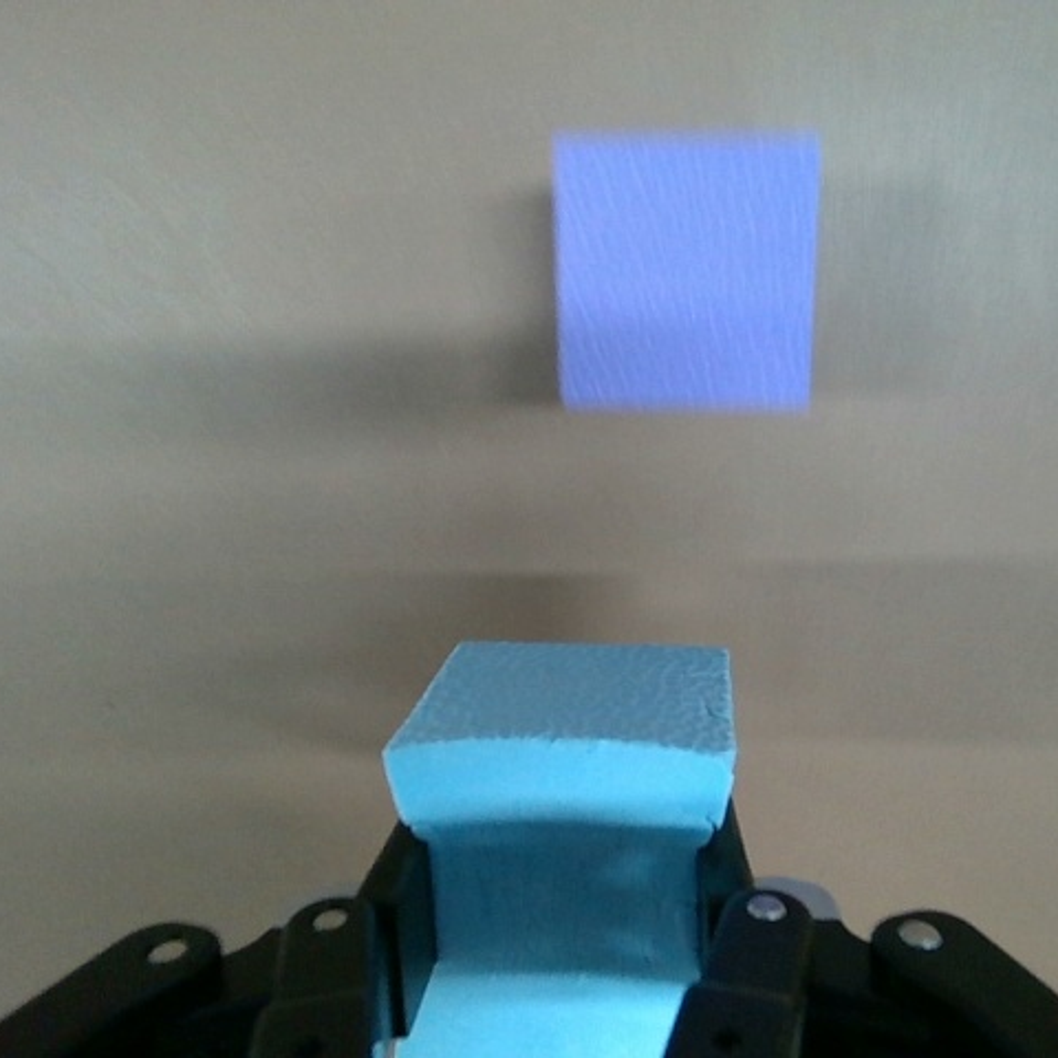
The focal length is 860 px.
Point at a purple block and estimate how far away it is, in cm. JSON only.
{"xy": [686, 270], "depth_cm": 19.0}
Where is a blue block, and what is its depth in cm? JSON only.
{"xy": [563, 719], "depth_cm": 14.0}
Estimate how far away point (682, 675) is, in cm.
16.7
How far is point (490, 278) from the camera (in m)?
0.251
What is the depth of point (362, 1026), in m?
0.088
